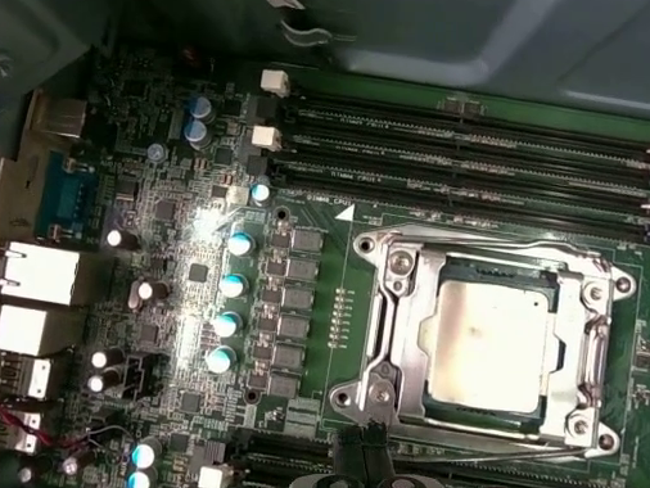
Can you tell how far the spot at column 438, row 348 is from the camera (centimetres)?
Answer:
17.6 centimetres.
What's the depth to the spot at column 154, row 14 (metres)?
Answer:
0.163 metres.
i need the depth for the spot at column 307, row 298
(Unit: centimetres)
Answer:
17.8 centimetres.
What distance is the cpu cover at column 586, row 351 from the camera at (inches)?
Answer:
7.0 inches.
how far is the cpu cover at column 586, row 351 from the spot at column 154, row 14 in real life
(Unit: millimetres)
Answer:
184 millimetres.
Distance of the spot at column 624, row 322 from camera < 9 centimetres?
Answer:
Nope.
